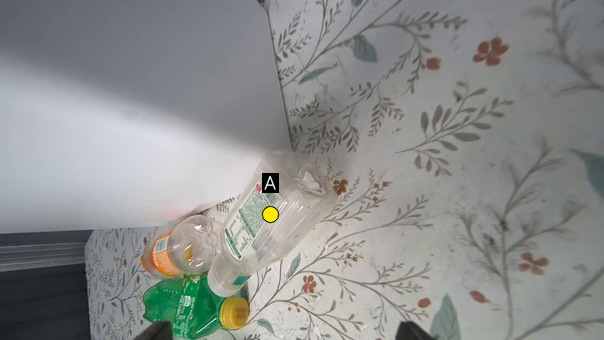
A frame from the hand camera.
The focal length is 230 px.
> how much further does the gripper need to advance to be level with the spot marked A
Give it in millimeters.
86 millimeters
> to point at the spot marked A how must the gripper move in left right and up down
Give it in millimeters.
left 9 millimeters, up 3 millimeters
